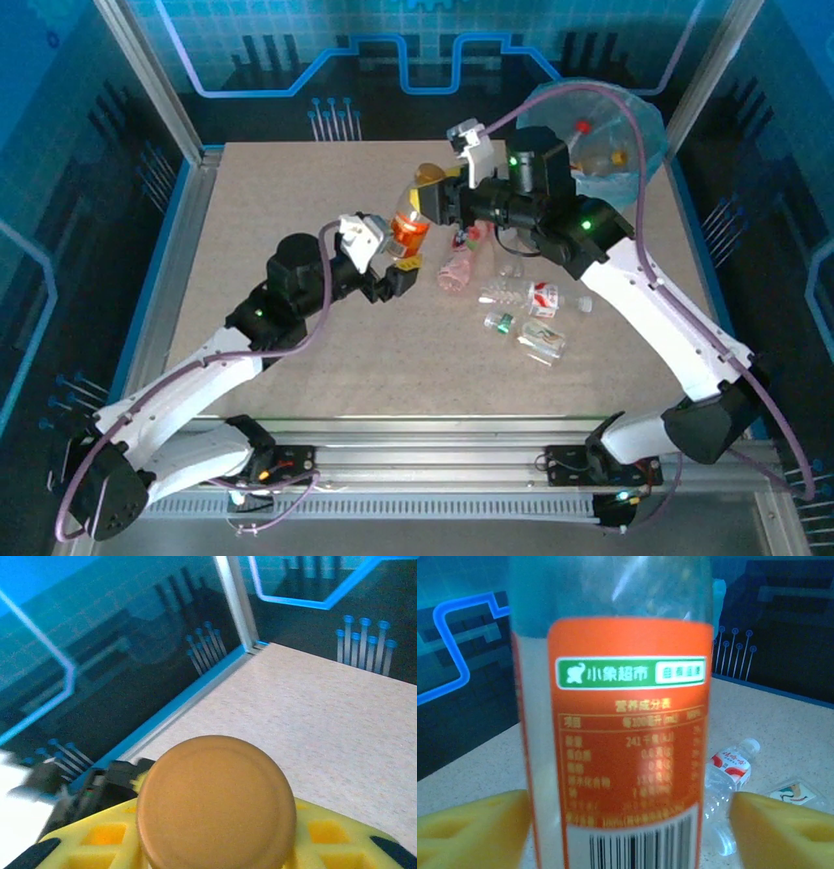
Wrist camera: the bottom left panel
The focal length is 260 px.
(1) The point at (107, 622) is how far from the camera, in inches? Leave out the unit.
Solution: 23.9
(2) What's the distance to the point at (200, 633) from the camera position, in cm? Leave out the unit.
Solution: 76.6
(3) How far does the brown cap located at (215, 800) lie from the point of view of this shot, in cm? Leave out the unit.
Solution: 6.1
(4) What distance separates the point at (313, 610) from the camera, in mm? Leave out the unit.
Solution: 608
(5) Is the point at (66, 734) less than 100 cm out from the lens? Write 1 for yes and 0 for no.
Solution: 1
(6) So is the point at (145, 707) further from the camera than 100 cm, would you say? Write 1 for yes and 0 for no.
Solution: 0
